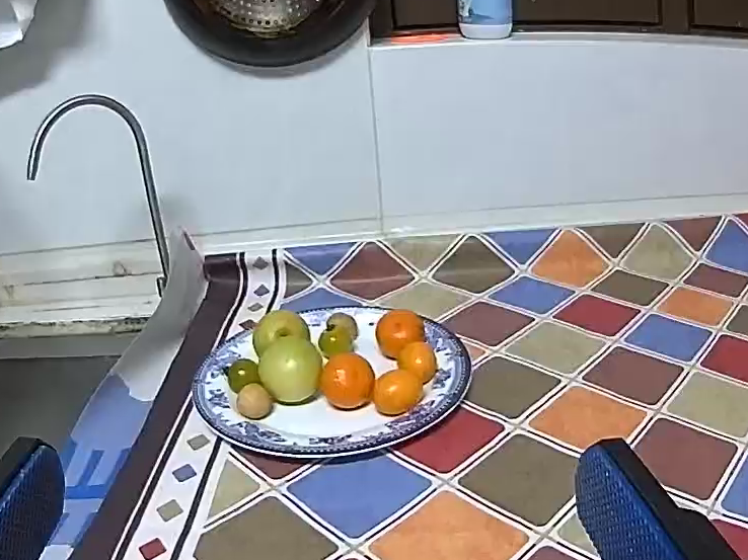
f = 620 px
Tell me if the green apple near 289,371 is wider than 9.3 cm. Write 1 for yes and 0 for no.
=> 0
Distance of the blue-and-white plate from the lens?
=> Around 43 cm.
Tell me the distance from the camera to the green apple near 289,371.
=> Around 45 cm.
